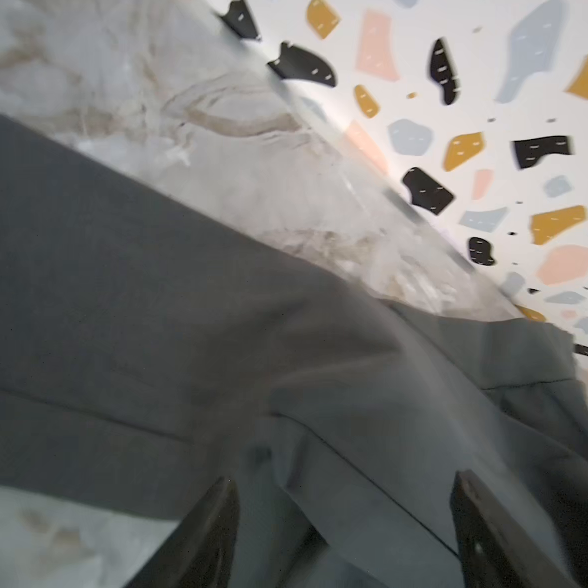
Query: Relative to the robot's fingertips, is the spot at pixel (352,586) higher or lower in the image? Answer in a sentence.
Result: In the image, the spot at pixel (352,586) appears lower than the robot's fingertips.
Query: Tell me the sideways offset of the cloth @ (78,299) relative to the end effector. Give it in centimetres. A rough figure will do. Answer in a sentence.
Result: Taken left-right from the claw, the cloth @ (78,299) is located 11 centimetres left.
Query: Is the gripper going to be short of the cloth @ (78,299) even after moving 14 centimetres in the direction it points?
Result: No.
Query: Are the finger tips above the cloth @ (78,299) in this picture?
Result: No.
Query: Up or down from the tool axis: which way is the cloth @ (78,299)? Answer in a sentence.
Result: To aim directly at the cloth @ (78,299), the end effector must shift, in its own frame, up.
